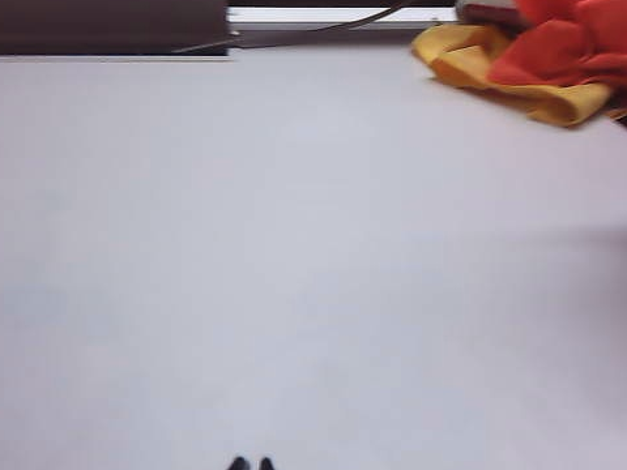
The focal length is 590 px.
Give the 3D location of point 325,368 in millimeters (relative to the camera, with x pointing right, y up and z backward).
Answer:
(6, -64, -283)

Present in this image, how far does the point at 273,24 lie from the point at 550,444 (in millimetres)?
646

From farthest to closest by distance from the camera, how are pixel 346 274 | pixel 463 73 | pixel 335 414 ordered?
pixel 463 73
pixel 346 274
pixel 335 414

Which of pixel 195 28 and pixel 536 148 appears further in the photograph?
pixel 195 28

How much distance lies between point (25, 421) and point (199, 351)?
80 millimetres

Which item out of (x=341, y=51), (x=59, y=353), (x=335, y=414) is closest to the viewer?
(x=335, y=414)

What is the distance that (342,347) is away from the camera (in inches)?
11.62

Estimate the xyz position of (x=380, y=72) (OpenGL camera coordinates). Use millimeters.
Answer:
(71, 172, -627)

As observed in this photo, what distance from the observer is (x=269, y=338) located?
0.299 m

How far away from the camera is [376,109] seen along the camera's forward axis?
1.795 feet

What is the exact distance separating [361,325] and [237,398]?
0.077m

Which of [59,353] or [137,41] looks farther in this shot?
[137,41]

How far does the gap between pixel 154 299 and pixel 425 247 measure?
0.164 metres

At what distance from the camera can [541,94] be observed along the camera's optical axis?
542 millimetres

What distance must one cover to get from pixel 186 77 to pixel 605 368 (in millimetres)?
473

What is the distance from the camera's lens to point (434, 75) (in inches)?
24.50

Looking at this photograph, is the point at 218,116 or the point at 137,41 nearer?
the point at 218,116

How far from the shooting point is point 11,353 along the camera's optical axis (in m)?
0.288

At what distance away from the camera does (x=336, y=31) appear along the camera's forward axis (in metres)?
0.746

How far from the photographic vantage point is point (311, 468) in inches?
9.41

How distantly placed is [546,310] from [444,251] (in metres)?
0.069

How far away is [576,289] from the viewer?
337 mm

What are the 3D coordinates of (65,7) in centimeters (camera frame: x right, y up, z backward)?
(-29.3, 27.0, -69.9)
